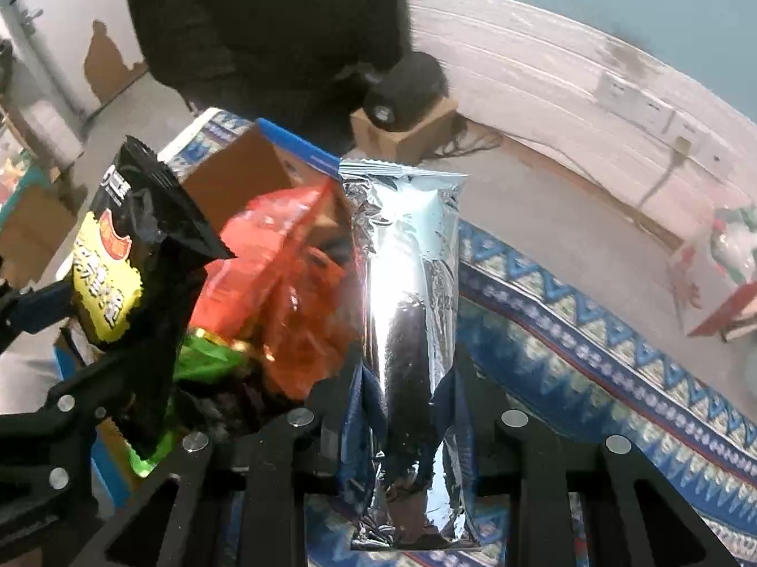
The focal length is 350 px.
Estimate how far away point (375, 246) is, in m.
0.114
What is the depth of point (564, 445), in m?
0.069
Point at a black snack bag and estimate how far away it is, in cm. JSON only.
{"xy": [142, 235], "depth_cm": 9.1}
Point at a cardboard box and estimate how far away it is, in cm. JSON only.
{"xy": [407, 148], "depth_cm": 82.8}
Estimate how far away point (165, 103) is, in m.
1.301
